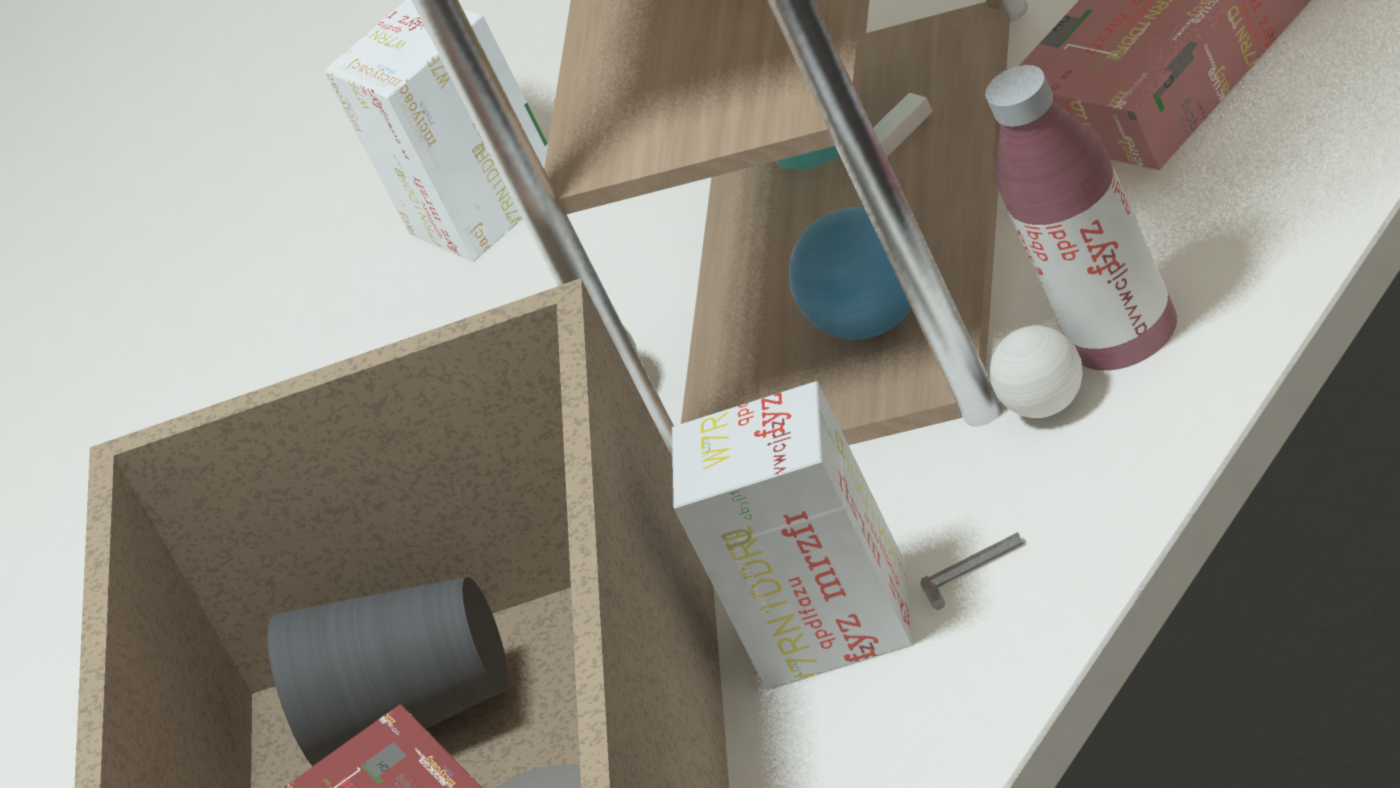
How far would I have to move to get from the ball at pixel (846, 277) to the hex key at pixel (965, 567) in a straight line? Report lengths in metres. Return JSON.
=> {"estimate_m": 0.19}
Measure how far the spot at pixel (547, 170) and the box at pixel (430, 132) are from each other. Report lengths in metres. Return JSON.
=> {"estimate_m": 0.27}
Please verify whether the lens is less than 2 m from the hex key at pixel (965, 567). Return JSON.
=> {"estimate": false}
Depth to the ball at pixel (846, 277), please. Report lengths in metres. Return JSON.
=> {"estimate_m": 3.14}
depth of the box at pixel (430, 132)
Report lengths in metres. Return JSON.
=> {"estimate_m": 3.34}
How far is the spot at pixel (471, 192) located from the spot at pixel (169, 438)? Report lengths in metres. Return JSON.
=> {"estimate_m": 0.36}
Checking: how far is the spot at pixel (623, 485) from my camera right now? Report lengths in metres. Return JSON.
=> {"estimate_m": 2.97}
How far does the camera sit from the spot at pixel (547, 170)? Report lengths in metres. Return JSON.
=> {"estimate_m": 3.08}
